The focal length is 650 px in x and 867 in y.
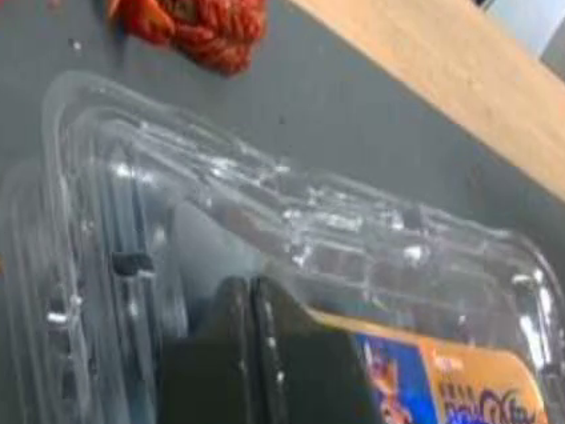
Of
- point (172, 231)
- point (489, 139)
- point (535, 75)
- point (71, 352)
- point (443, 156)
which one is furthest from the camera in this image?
point (535, 75)

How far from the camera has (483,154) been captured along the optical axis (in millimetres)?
438

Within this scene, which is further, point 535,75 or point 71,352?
point 535,75

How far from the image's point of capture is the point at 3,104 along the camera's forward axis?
175mm

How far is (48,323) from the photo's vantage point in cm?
15.2

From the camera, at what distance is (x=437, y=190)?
35.2cm

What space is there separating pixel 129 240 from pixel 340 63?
19.8 centimetres

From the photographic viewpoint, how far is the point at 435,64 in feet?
1.571

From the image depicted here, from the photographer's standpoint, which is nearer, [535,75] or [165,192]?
[165,192]

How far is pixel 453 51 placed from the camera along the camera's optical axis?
542mm

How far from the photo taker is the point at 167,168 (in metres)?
0.204

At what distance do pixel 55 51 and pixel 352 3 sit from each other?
260 mm

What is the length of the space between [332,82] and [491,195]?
0.429 ft

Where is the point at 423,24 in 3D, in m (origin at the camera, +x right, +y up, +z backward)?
(0.104, 0.105, -0.515)

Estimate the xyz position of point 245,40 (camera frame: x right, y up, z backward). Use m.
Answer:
(-0.015, 0.050, -0.256)

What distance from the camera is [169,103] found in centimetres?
22.9

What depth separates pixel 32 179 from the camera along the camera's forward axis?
0.559ft

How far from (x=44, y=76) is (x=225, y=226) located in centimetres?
6.7

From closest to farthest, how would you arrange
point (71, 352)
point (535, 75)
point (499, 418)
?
1. point (71, 352)
2. point (499, 418)
3. point (535, 75)

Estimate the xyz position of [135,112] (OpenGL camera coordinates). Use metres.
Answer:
(-0.049, 0.025, -0.212)

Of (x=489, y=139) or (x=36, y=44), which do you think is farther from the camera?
(x=489, y=139)

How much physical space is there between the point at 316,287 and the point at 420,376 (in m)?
0.041

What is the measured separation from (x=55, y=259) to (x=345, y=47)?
24.4 cm
